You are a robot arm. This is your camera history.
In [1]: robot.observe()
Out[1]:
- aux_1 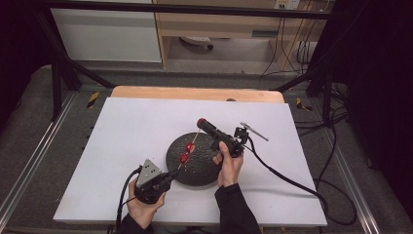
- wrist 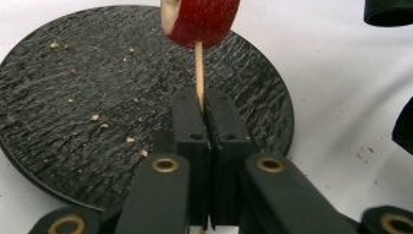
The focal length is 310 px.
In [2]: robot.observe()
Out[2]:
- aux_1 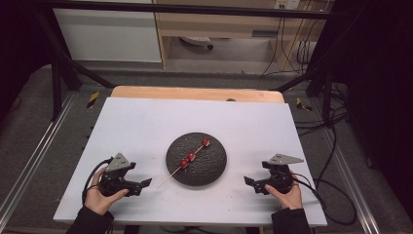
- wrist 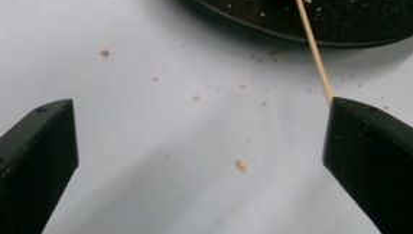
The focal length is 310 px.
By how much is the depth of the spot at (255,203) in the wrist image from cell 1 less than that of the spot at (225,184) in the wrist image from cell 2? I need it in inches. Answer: 2.9 in
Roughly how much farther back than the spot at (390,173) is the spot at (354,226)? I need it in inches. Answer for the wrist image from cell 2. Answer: approx. 2.7 in
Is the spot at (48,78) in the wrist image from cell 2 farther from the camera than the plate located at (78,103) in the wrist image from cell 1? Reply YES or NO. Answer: NO
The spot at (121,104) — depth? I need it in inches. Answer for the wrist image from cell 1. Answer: approx. 8.5 in
